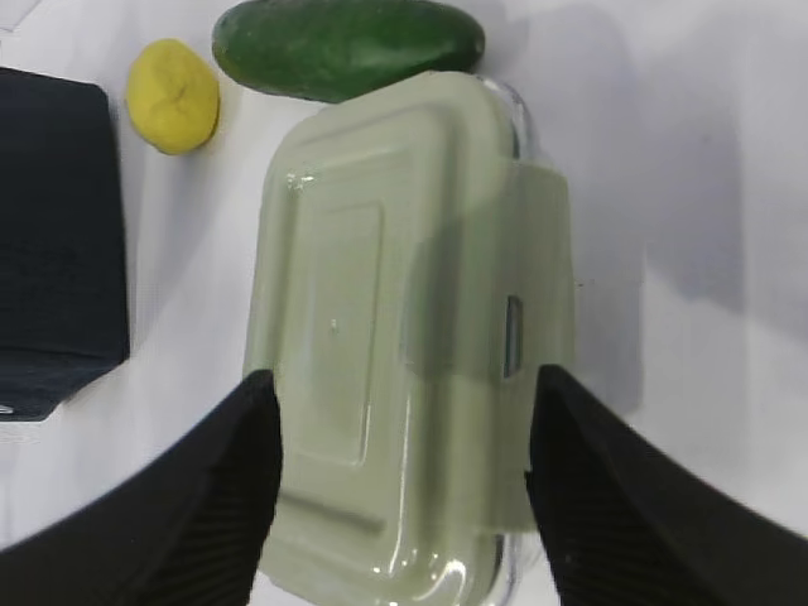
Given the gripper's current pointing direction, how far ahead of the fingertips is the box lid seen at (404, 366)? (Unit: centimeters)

2.8

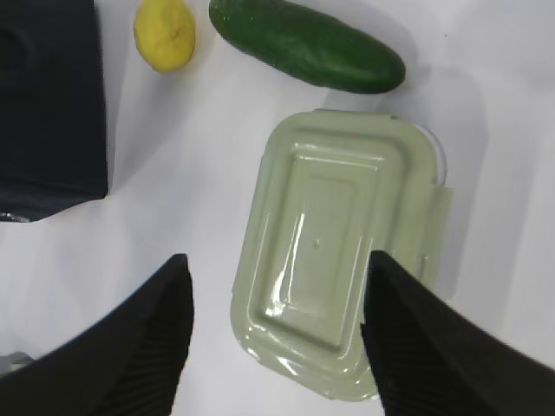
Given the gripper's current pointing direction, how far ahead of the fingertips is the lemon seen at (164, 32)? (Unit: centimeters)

27.4

